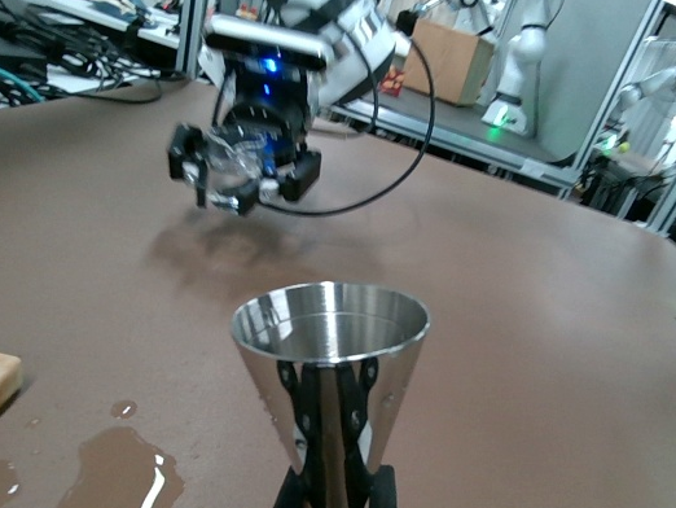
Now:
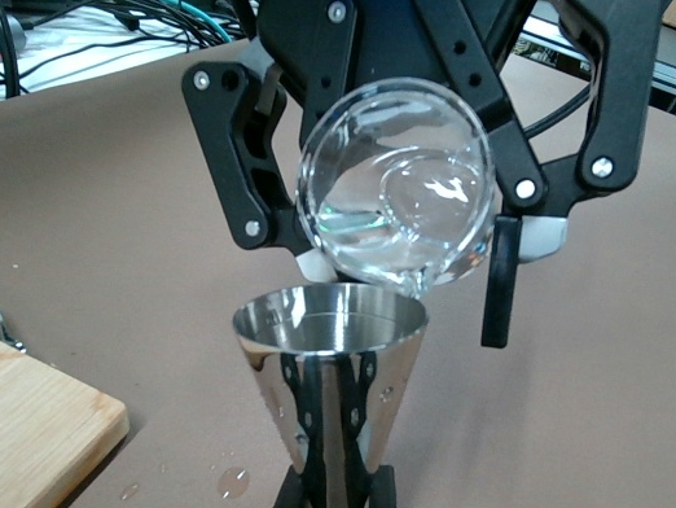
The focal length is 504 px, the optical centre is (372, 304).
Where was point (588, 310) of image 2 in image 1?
[390, 286]
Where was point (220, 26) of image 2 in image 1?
[31, 88]
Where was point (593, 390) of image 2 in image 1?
hidden
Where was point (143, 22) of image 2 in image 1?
out of view
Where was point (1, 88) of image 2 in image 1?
out of view
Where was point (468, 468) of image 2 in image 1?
hidden
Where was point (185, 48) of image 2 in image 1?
out of view
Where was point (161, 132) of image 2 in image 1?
out of view
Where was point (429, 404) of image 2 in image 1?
hidden
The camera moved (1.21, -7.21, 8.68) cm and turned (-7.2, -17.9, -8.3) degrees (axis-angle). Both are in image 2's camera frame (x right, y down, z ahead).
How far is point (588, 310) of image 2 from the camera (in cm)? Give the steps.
Same point in image 1: (390, 286)
Lens distortion: small
With the camera's turn undone = (390, 286) rotated by (7.2, 17.9, 8.3) degrees = (563, 234)
Disparity in y = 234 - 310 = -76 px
Pixels from centre = 234 - 304 = -70 px
Depth = (focal length * move down - pixels from centre * move ahead) / disparity = (504 * (-7.21) - (-70) * 8.68) / (-76) = (-3633.84 - (-607.6)) / (-76) = -3026.24 / (-76) = 39.8 cm
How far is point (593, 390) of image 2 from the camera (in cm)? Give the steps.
Same point in image 1: hidden, so can't triangulate
Depth ~ 32.4 cm
